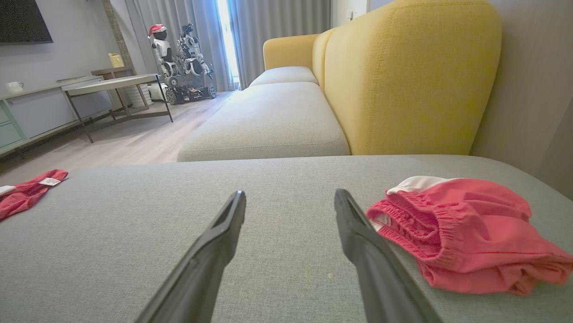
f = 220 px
1. Point (423, 52) vs point (160, 241): how much deeper into the scene is the first in m?
0.186
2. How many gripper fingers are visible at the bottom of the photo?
Two gripper fingers.
3. Determine whether point (235, 134) or the red shorts near (465, 224) is closer to the camera.
red shorts near (465, 224)
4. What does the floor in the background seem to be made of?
The floor seems to be made of wood or a wood-look laminate.
5. Point (326, 19) is it farther from camera than point (467, 166)?
Yes.
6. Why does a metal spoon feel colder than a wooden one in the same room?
Metal conducts heat away from your hand faster than wood does, so it feels colder.
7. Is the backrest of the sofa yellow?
Yes, the backrest of the sofa is yellow.
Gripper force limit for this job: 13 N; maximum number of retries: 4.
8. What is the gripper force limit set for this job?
The gripper force limit is 13 N.
